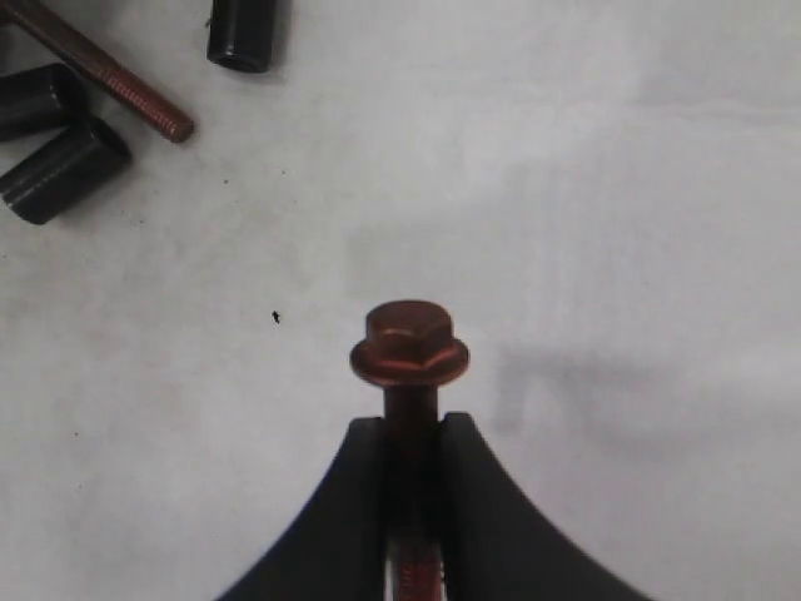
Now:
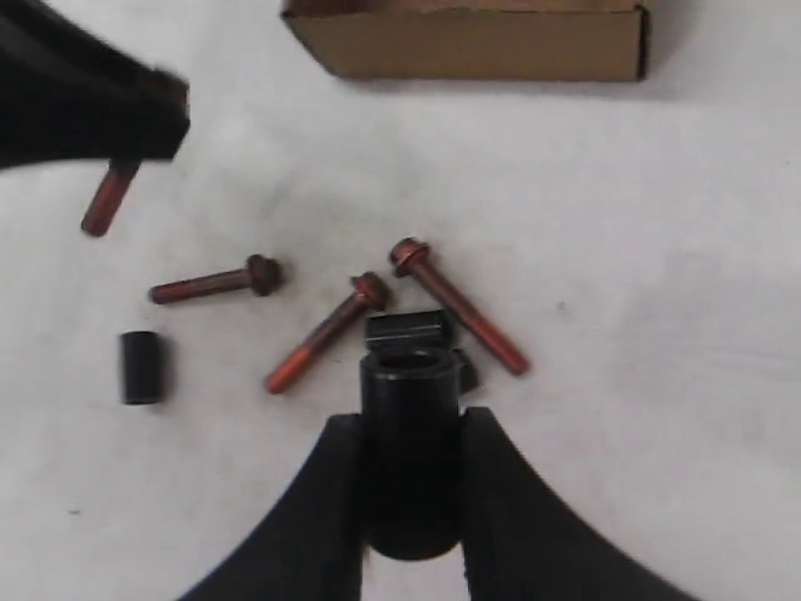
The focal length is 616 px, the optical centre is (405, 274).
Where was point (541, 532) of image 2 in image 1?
on the gripper
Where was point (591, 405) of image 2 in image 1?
[276, 164]
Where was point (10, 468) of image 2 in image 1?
out of view
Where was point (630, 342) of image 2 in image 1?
[312, 75]
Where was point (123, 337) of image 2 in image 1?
out of view
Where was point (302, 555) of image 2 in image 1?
on the gripper
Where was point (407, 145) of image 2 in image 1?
out of view
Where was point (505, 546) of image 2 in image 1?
on the gripper
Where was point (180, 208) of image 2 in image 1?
out of view
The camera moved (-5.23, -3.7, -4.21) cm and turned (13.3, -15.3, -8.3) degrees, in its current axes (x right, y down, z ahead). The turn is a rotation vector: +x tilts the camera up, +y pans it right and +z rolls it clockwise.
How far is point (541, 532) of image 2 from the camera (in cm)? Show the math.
Same point in image 1: it moves with the camera, so can't triangulate
Estimated depth ~ 7.9 cm
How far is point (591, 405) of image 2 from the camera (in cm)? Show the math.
Same point in image 1: (276, 164)
Lens distortion: small
Corrected for the turn = (276, 164) rotated by (-13.3, 15.3, 8.3) degrees = (450, 304)
Parallax in x = 450 - 591 = -141 px
Pixels from centre = 450 - 405 = 45 px
Depth = (focal length * move right - pixels from centre * move ahead) / parallax = (616 * (-5.23) - 45 * (-4.21)) / (-141) = (-3221.68 - (-189.45)) / (-141) = -3032.23 / (-141) = 21.5 cm
